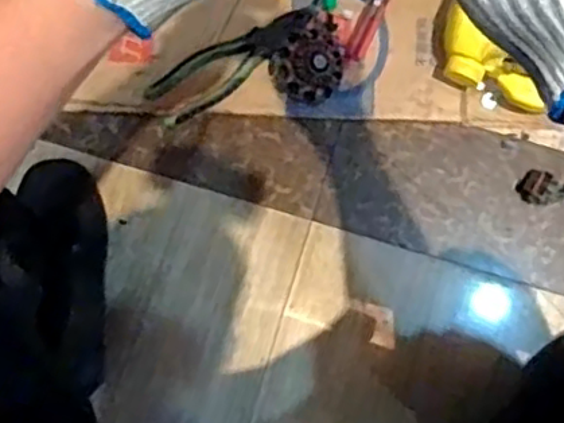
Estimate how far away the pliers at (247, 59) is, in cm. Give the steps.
Opposite edges: (170, 121), (314, 16)
Actual span across the line of sight ≈ 19.3 cm
Span in pixels = √((314 − 170)² + (121 − 16)²) = 178 px
Focal length ≈ 770 px
Depth = focal length × actual span ÷ span in pixels = 770 × 19.3 ÷ 178 = 83.5 cm
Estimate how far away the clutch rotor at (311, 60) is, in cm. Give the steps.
Opposite edges: (314, 15), (314, 107)
Actual span across the line of sight ≈ 9.8 cm
Span in pixels = 107 − 15 = 92 px
Depth = focal length × actual span ÷ span in pixels = 770 × 9.8 ÷ 92 = 82.0 cm
